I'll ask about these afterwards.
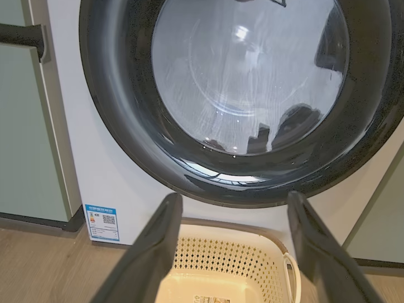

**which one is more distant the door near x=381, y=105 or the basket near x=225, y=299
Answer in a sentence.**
Given the door near x=381, y=105 and the basket near x=225, y=299, the farther one from the lens is the basket.

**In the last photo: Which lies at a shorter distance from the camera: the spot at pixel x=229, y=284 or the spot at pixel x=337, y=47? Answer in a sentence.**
Of the spot at pixel x=229, y=284 and the spot at pixel x=337, y=47, nearest the camera position is the spot at pixel x=337, y=47.

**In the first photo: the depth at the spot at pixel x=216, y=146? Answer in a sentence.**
Seen from the camera, the spot at pixel x=216, y=146 lies at a depth of 20 inches.

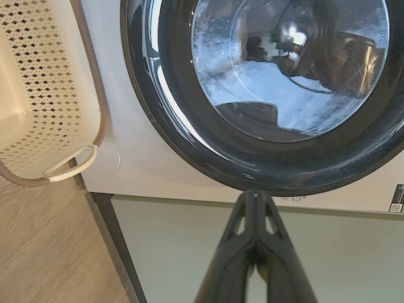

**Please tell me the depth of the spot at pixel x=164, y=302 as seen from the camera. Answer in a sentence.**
Along the camera's viewing axis, the spot at pixel x=164, y=302 is 33 inches out.

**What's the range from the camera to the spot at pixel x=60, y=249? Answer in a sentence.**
From where the picture was taken, the spot at pixel x=60, y=249 is about 26 inches away.

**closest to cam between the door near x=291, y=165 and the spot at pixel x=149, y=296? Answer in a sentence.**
Depth-wise, of the door near x=291, y=165 and the spot at pixel x=149, y=296, the nearer is the door near x=291, y=165.

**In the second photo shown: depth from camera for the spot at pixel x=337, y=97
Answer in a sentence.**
By my estimate, the spot at pixel x=337, y=97 is 17 inches from the camera.

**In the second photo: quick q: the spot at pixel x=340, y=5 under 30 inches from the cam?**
Yes

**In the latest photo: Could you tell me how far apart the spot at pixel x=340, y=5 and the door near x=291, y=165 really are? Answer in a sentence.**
The straight-line distance between the spot at pixel x=340, y=5 and the door near x=291, y=165 is 10 inches.

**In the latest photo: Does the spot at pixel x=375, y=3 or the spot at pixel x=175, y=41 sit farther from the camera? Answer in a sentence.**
Out of the spot at pixel x=375, y=3 and the spot at pixel x=175, y=41, the one further from the camera is the spot at pixel x=175, y=41.

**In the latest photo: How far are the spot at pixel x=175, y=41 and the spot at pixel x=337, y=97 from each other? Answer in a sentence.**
The distance of the spot at pixel x=175, y=41 from the spot at pixel x=337, y=97 is about 11 inches.

